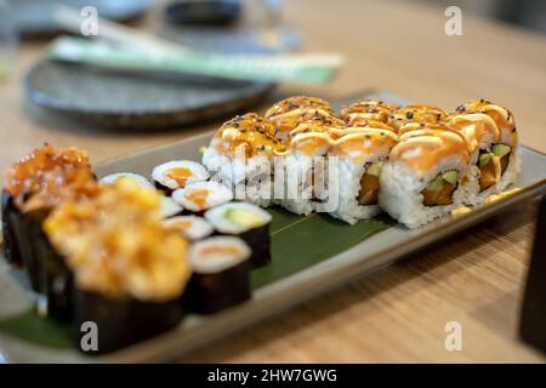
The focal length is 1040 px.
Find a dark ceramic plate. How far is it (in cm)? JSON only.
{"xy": [137, 95], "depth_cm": 60.0}
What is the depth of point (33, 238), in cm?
40.4
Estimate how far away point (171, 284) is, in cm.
36.3
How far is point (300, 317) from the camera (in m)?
0.410
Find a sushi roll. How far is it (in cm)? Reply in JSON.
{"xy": [120, 264], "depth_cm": 36.1}
